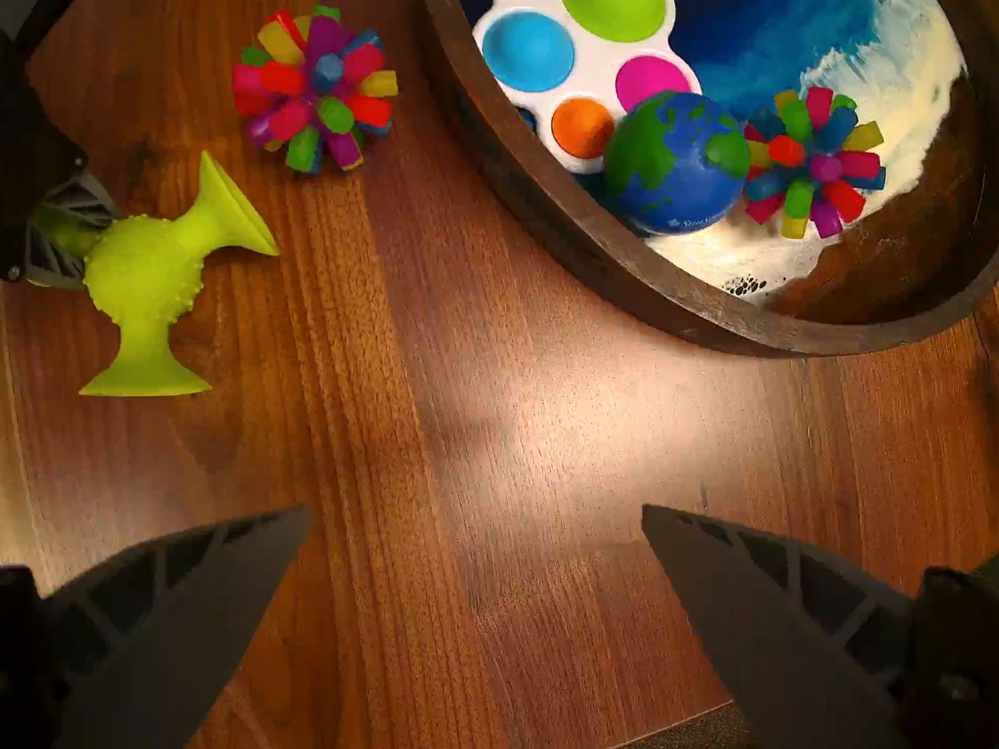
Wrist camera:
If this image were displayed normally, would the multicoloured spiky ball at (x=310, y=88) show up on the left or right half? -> left
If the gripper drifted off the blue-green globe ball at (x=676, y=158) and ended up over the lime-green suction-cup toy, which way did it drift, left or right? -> left
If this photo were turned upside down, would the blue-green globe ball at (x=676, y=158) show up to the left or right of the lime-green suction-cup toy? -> left
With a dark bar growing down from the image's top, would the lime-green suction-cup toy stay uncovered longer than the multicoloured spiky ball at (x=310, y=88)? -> yes
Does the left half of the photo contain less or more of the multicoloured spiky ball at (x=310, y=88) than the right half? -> more
